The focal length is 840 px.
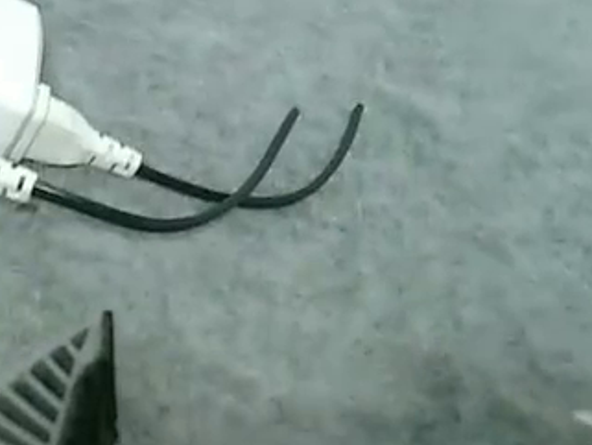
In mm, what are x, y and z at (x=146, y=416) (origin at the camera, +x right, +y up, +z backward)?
(-28, -37, -158)

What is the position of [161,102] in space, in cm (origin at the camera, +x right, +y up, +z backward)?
(-3.5, 3.1, -21.4)

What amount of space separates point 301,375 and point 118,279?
45 mm

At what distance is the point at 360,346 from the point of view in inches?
7.86

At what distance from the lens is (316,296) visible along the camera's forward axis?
0.202 m

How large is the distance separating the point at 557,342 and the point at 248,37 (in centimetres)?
11.9

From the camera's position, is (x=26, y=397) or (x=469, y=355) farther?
(x=469, y=355)

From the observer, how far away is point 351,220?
22.1 cm

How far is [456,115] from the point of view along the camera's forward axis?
0.871ft

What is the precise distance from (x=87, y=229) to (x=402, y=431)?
8.2 cm

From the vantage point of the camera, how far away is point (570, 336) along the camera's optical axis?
0.234 meters

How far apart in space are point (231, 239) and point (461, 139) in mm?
93

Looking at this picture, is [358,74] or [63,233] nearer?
[63,233]

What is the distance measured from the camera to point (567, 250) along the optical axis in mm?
254

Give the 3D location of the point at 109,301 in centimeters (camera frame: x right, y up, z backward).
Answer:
(-3.9, -1.7, -17.5)

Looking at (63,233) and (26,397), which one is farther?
(63,233)

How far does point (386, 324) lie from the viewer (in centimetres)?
20.7

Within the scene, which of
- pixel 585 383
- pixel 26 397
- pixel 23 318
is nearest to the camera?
pixel 26 397

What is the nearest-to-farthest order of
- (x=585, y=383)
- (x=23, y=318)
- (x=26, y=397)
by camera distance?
(x=26, y=397), (x=23, y=318), (x=585, y=383)

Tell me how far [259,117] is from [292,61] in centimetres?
2.8

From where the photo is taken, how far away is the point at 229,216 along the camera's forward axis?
8.00 inches

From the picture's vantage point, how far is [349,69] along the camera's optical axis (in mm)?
255

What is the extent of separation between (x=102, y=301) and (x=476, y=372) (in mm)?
94
